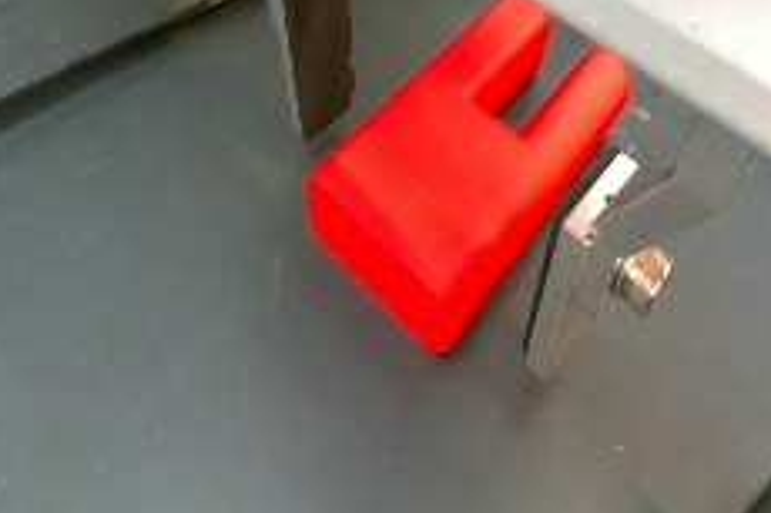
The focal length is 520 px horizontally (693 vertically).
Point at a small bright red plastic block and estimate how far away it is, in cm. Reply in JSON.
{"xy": [434, 196], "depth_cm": 14.0}
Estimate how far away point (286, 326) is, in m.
0.14
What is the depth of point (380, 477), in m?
0.13
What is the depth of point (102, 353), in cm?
13.6
